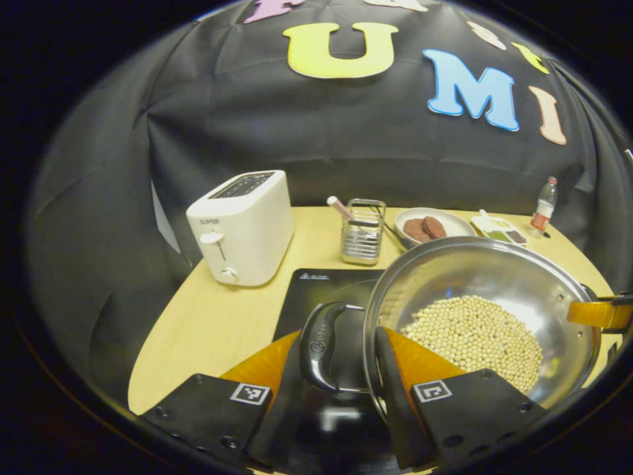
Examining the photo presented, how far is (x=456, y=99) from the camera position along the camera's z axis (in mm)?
401

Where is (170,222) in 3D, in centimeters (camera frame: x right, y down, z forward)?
(-62.1, -7.2, 73.5)

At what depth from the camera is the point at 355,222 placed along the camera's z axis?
39.0 cm

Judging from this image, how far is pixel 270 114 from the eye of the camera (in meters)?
0.508

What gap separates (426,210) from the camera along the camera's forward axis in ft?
1.808

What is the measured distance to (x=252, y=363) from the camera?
0.310ft

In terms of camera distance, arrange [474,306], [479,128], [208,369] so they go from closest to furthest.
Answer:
1. [474,306]
2. [208,369]
3. [479,128]

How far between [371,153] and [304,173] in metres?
0.213

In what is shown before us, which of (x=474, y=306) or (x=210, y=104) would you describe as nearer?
(x=474, y=306)

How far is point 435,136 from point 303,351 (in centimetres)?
67.2

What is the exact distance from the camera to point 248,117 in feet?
1.682

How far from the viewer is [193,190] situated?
0.657 meters

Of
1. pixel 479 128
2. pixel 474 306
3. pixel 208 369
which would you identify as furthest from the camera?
pixel 479 128

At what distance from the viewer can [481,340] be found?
0.495 ft

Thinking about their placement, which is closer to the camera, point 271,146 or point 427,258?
point 427,258

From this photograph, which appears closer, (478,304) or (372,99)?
(478,304)

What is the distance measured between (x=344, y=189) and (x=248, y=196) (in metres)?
0.379

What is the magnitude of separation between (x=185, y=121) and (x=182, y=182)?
251mm

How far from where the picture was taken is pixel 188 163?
0.592m

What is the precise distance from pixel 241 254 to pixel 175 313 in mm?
198

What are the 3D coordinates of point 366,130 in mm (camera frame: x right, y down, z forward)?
(137, -349, 522)

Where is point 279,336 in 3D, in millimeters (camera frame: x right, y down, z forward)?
(-48, 136, 230)

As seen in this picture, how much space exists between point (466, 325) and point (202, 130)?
824mm
